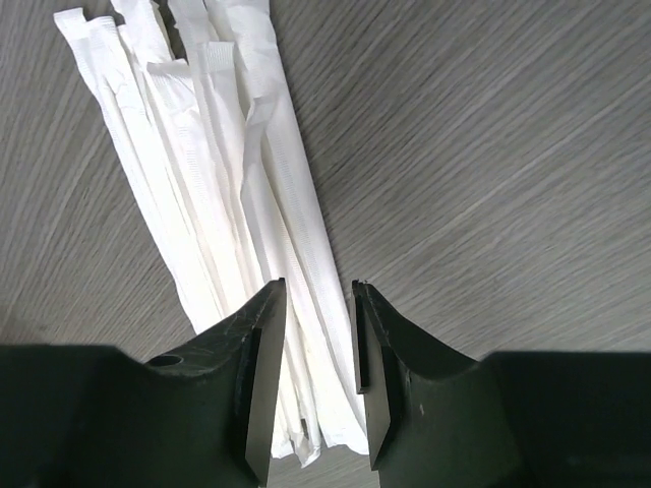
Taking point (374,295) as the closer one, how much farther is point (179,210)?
~5.1 cm
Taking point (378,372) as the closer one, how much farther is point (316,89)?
~6.4 cm
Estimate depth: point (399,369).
~6.9 cm
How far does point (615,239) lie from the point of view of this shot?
~15.3 cm
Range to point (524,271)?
~16.8 cm
